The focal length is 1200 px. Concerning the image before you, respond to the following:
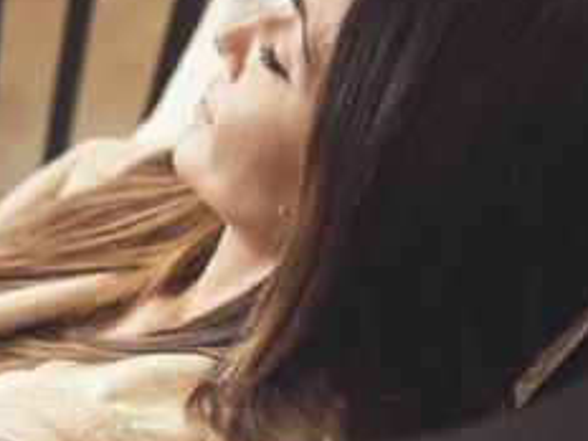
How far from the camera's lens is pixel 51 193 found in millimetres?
816

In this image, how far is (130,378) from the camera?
58 cm

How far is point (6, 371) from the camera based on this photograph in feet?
2.12

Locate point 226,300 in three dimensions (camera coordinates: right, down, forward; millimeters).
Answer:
(-36, 42, 633)

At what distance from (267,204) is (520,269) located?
0.43 ft

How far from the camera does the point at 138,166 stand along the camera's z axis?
764mm

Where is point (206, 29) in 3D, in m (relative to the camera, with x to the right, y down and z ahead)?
(-0.06, -0.13, 0.79)

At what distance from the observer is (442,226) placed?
514 millimetres

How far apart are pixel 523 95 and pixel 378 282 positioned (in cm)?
10

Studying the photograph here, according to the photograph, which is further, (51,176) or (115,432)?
(51,176)

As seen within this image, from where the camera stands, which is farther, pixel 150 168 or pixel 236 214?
pixel 150 168

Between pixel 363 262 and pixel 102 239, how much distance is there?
25cm

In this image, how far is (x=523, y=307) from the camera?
21.1 inches

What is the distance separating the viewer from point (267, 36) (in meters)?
0.60

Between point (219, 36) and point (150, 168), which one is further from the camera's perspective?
point (150, 168)

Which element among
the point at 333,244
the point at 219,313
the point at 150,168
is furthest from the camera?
the point at 150,168

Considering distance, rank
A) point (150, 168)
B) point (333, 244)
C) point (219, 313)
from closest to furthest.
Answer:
point (333, 244), point (219, 313), point (150, 168)

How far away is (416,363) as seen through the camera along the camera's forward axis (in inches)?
21.9

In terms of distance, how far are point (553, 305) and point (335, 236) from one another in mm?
101

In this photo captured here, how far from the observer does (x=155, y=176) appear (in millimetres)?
755

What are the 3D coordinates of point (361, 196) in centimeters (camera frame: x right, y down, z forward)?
(3, -1, 52)

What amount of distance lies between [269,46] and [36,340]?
0.74 ft

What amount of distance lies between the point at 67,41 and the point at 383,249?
1.23 ft
